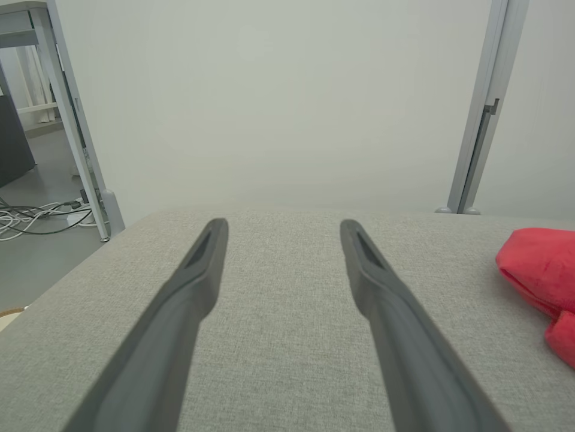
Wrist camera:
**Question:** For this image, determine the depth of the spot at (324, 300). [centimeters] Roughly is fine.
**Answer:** 29 cm

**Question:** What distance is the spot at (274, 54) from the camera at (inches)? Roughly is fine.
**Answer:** 25 in

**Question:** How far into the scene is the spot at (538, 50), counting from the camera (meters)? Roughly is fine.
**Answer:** 0.55 m

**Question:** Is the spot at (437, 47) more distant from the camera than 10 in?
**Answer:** Yes

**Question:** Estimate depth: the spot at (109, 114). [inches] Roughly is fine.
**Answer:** 31 in

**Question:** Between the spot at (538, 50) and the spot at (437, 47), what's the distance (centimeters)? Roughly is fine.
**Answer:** 20 cm

